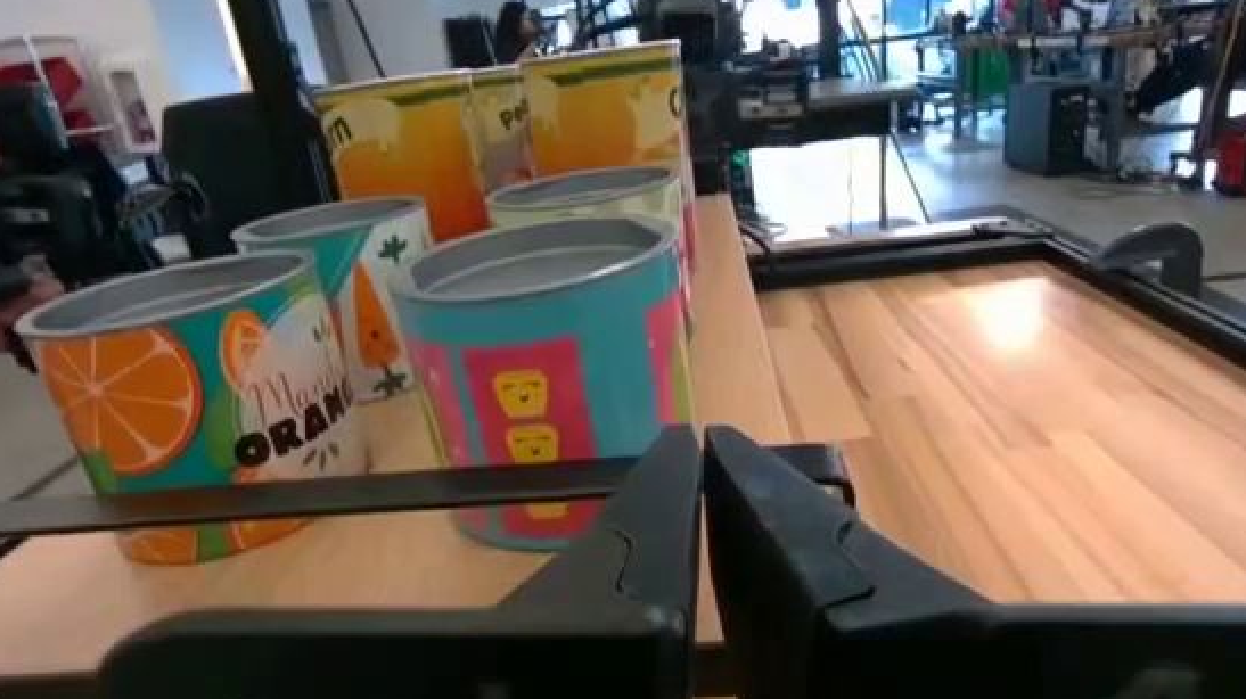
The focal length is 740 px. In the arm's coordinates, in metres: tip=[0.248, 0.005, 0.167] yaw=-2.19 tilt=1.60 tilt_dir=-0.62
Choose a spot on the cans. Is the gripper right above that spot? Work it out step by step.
Cans: pixel (540, 369)
Spot straight below the gripper: below the image
Offset right in the image ~ -0.031 m
Offset up in the image ~ 0.045 m
Image right, in the arm's axes = (cos(yaw), sin(yaw)) = (cos(-2.19), sin(-2.19)) = (-0.580, -0.814)
Image up, in the arm's axes = (-sin(yaw), cos(yaw)) = (0.814, -0.580)
Move = offset right * image right + offset up * image up = -0.031 * (-0.580, -0.814) + 0.045 * (0.814, -0.580) = (0.055, -0.001) m
Target = tip + move = (0.248, 0.005) + (0.055, -0.001) = (0.303, 0.004) m
Length of the move = sqrt(0.055**2 + (-0.001)**2) = 0.055 m
Lined up (within 0.02 m)? 0.055 >= 0.02, so no
